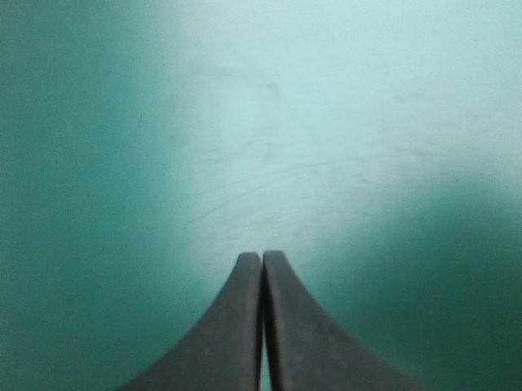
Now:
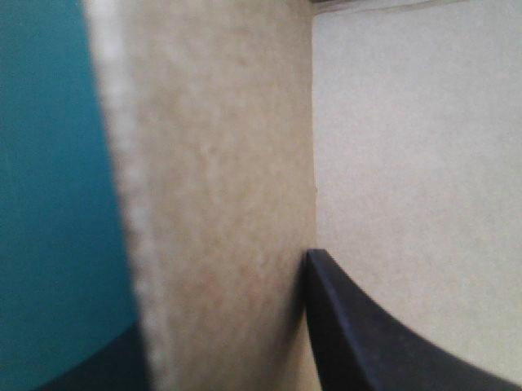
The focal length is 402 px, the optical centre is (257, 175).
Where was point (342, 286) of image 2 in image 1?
on the gripper
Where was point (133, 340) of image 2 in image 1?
on the gripper
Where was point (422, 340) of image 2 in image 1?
on the gripper
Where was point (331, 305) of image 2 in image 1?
on the gripper
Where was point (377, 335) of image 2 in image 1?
on the gripper
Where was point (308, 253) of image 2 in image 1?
on the gripper
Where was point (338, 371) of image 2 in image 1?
on the gripper
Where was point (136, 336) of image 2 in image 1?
on the gripper
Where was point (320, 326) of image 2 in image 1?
on the gripper
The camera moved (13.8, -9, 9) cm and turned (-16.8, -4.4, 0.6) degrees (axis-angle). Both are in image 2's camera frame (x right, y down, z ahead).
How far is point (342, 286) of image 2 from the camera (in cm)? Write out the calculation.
In image 1: it moves with the camera, so can't triangulate
Depth ~ 9.3 cm
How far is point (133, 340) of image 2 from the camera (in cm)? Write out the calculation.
In image 1: it moves with the camera, so can't triangulate
Depth ~ 7.5 cm
